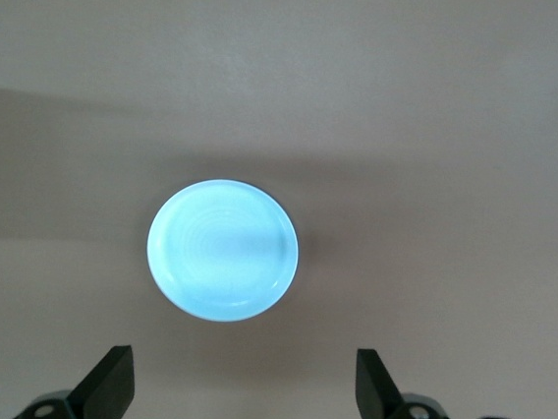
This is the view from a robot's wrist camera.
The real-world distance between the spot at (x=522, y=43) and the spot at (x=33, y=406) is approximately 53.8 cm.
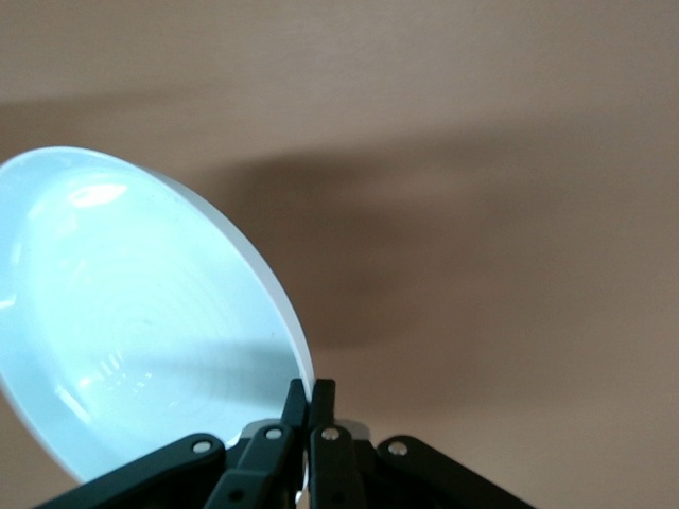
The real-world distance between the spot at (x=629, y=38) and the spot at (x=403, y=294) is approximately 27.1 cm.
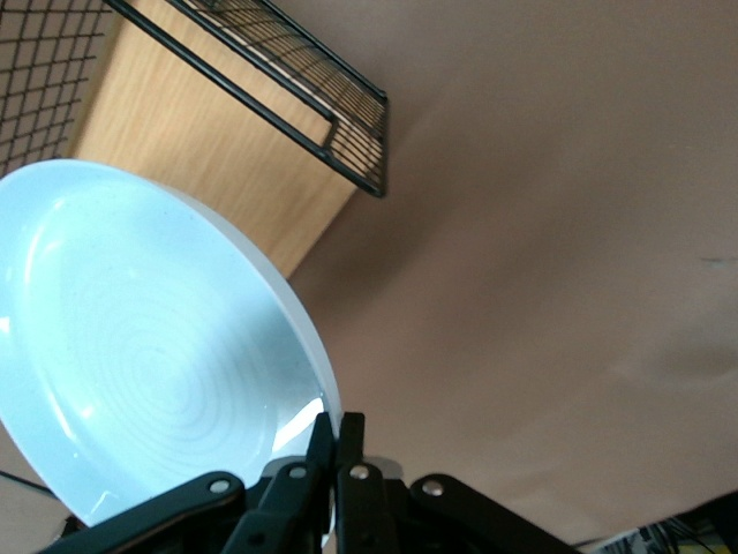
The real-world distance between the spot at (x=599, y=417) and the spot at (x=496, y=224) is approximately 32.5 cm.
